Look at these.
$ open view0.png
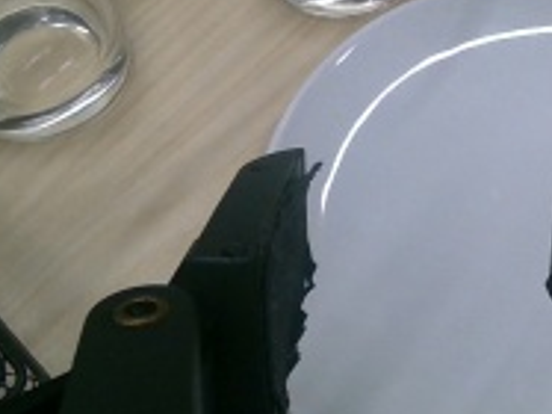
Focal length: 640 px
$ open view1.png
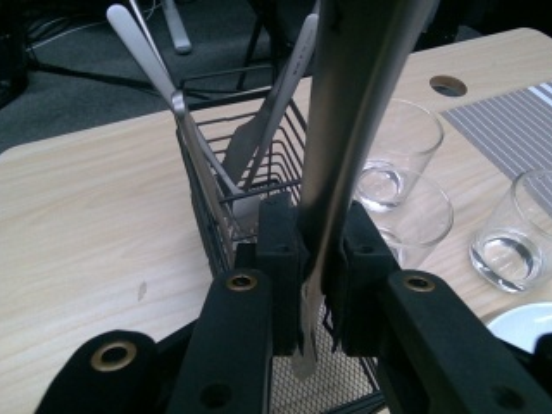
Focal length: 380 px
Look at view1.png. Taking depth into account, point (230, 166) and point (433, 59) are 41.6 cm apart.
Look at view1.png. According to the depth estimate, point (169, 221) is 35.2 cm from the camera.
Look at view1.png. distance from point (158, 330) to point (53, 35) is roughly 192.2 cm
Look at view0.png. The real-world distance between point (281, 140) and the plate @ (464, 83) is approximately 7.3 cm.
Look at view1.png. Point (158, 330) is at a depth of 29.0 cm.
